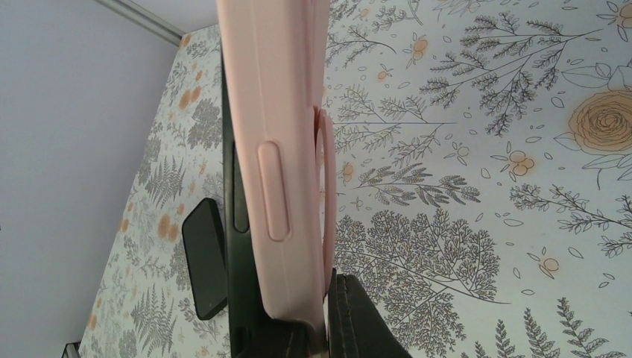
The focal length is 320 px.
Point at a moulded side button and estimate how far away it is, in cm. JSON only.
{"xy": [268, 153], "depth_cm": 5.2}
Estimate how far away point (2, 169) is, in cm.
57.4
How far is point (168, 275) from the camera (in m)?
0.491
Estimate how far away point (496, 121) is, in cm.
23.2
